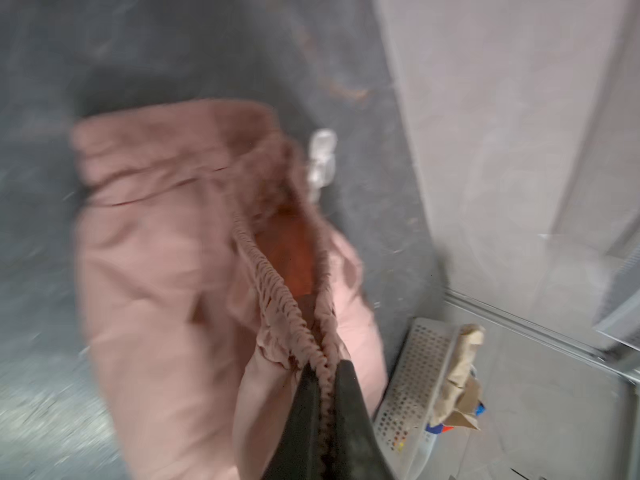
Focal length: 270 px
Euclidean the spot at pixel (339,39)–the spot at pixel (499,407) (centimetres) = 91.9
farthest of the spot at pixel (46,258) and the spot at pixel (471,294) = spot at pixel (471,294)
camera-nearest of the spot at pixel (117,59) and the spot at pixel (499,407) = spot at pixel (117,59)
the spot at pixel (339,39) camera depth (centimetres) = 25.4
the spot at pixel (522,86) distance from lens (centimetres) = 29.0
